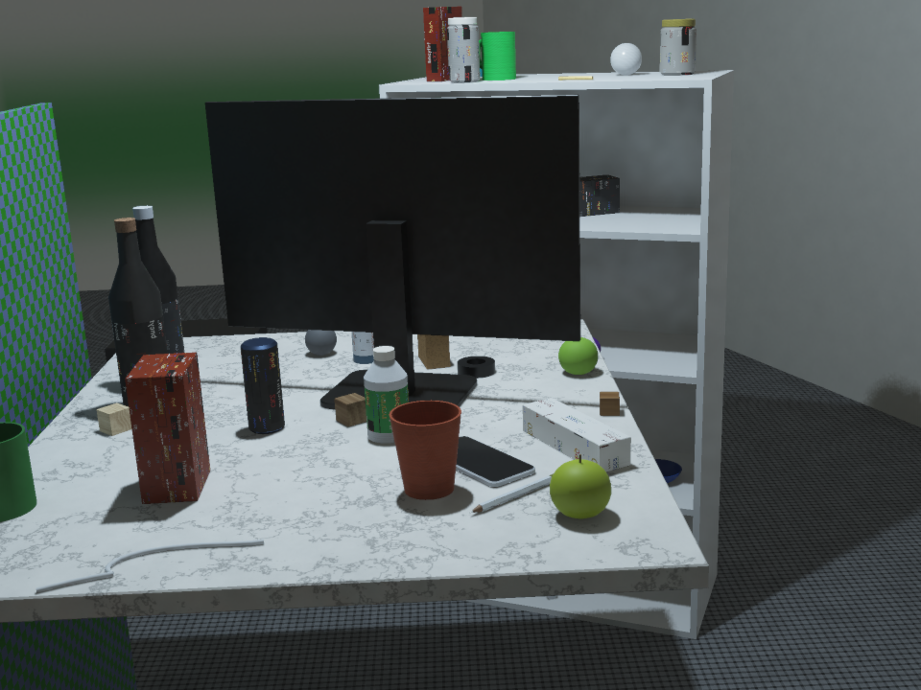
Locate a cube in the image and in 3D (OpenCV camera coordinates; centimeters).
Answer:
[609, 403], at (21.8, 8.6, 158.4)

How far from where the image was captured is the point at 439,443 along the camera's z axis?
1.31 m

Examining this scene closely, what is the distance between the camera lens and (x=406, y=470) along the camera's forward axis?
1.33 metres

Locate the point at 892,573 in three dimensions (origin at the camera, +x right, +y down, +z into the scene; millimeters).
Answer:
(1070, 566, 2678)

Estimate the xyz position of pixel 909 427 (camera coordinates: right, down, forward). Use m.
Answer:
(1.487, 0.275, 3.581)

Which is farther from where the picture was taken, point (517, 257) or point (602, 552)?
point (517, 257)

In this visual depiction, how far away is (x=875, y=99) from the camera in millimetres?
3544

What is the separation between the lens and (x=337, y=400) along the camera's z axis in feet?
5.25

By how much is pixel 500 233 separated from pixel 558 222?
0.09 metres

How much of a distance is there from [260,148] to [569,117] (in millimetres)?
481

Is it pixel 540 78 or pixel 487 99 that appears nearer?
pixel 487 99

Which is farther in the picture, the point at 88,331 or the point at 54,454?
the point at 88,331

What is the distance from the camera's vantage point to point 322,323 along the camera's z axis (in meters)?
1.72

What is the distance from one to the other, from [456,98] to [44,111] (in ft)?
2.71

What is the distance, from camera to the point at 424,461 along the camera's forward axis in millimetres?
1316

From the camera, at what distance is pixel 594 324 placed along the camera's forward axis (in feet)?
8.64

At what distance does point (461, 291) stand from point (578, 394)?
0.25 metres

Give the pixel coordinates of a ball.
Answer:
(320,341)

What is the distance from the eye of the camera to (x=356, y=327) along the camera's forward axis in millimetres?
1700
